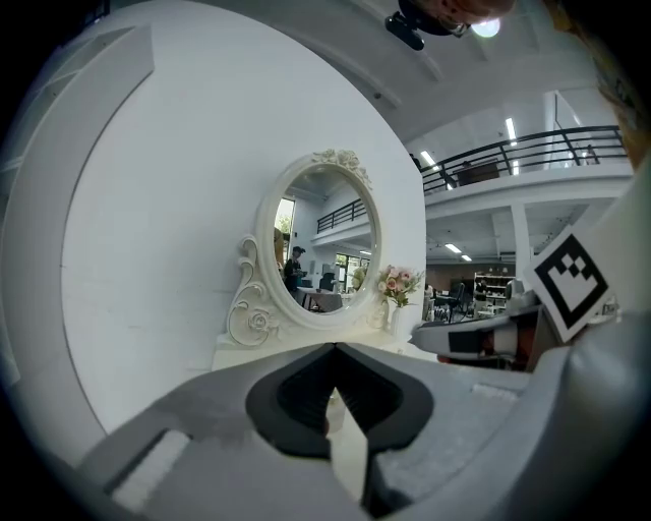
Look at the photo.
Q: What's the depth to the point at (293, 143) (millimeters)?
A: Looks like 492 mm.
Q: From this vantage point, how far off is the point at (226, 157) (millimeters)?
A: That's 377 mm.
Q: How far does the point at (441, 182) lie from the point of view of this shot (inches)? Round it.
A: 113 in.
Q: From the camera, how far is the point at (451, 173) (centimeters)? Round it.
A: Estimated at 274 cm.
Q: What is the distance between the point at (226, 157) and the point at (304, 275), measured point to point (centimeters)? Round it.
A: Estimated: 47 cm.
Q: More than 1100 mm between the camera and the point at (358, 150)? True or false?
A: false
